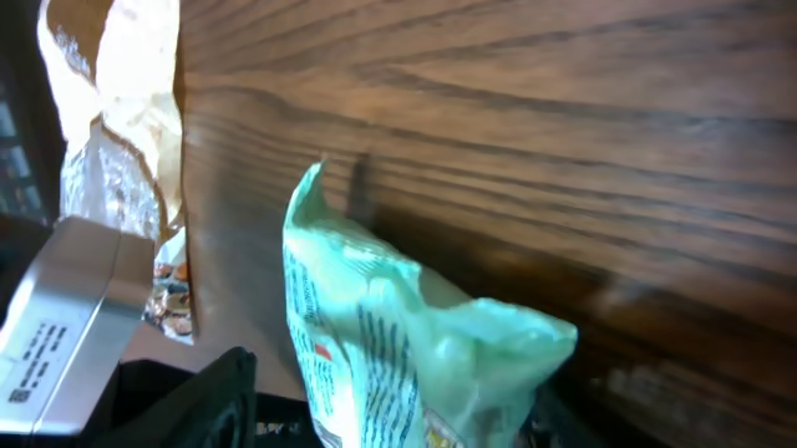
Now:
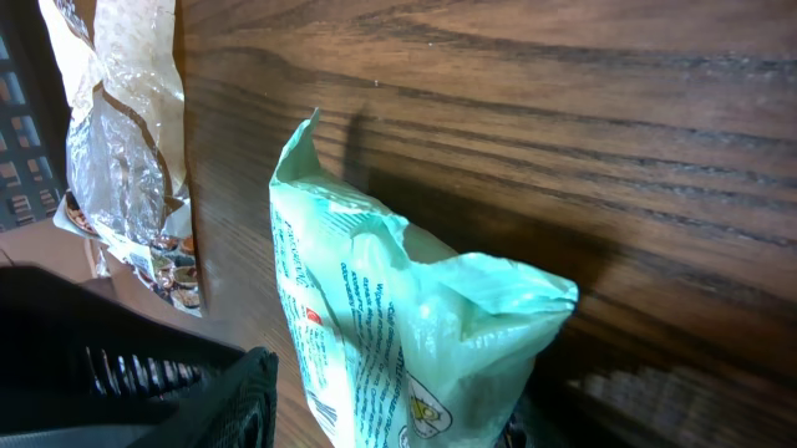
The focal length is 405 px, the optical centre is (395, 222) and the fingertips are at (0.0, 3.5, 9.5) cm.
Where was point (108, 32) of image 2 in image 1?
[110, 70]
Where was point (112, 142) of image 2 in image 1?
[109, 174]
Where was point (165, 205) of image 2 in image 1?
[160, 235]
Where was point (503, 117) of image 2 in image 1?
[486, 156]
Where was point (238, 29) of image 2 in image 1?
[239, 70]
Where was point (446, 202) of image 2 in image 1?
[443, 233]
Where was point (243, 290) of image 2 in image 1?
[238, 317]
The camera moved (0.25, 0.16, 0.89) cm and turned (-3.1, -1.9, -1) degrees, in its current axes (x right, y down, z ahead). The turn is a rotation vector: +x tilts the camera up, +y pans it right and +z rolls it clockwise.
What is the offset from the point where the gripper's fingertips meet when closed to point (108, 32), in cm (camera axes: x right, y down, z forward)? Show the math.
Same point in image 1: (110, 70)
Lens distortion: small
With the camera's turn undone = (110, 70) rotated by (3.1, 1.9, 1) degrees = (126, 43)
Disparity in x = 126 - 108 = 18 px
Pixels from centre = 126 - 395 = -269 px
Depth = (focal length × move right - pixels from centre × move ahead) / disparity = (405 × 0.25 - (-269) × 0.89) / 18 = (101.25 - (-239.41)) / 18 = 340.66 / 18 = 18.9 cm
Right of the camera ≈ -13.6 cm
Down from the camera ≈ -9.0 cm
From the fingertips = (right, down, depth) - fingertips = (-13.6, -9.0, 18.9) - (0.0, 3.5, 9.5) = (-13.6, -12.5, 9.4) cm
If I closed now, would that point be between the fingertips? no
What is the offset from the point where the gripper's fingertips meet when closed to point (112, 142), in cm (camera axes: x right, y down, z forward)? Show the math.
Same point in image 1: (109, 174)
Lens distortion: small
With the camera's turn undone = (109, 174) rotated by (3.1, 1.9, 1) degrees = (128, 148)
Disparity in x = 128 - 112 = 16 px
Pixels from centre = 128 - 395 = -267 px
Depth = (focal length × move right - pixels from centre × move ahead) / disparity = (405 × 0.25 - (-267) × 0.89) / 16 = (101.25 - (-237.63)) / 16 = 338.88 / 16 = 21.2 cm
Right of the camera ≈ -15.0 cm
Down from the camera ≈ -4.2 cm
From the fingertips = (right, down, depth) - fingertips = (-15.0, -4.2, 21.2) - (0.0, 3.5, 9.5) = (-15.0, -7.7, 11.7) cm
If I closed now, would that point be between the fingertips? no
